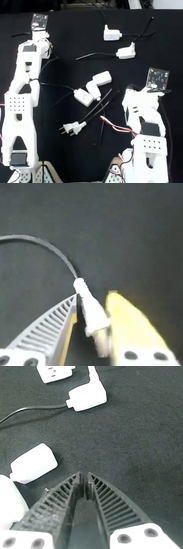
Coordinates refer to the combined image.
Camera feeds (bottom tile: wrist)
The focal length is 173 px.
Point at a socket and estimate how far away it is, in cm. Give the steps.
Pixel: (34, 463)
Edges: (24, 453), (38, 477)
Apparent size = √((38 - 24)² + (477 - 453)²) = 28 px
Physical size ≈ 3.3 cm
Distance from the camera = focal length × physical size / apparent size = 173 × 3.3 / 28 = 20.4 cm
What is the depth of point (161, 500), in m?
0.18
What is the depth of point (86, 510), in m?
0.19
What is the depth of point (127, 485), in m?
0.20
